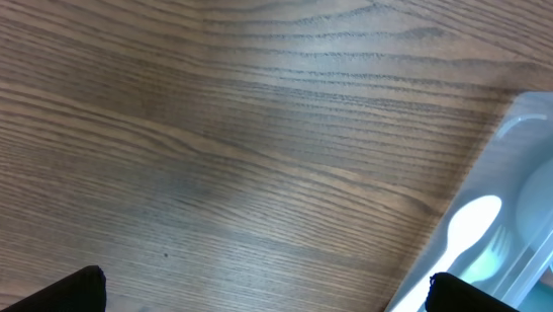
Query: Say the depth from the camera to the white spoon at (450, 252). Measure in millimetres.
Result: 287 mm.
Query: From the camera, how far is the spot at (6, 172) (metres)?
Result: Roughly 0.23 m.
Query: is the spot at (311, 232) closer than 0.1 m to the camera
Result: no
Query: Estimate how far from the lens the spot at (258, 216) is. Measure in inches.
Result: It's roughly 10 in from the lens.
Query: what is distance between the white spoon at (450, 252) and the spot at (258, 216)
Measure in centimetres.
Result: About 17 cm, straight-line.
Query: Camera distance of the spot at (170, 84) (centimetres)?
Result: Looks like 23 cm.
